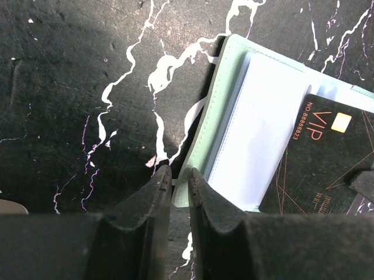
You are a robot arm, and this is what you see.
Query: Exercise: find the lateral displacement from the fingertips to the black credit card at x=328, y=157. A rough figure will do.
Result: 9 cm to the right.
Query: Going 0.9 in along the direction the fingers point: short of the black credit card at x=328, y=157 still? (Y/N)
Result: N.
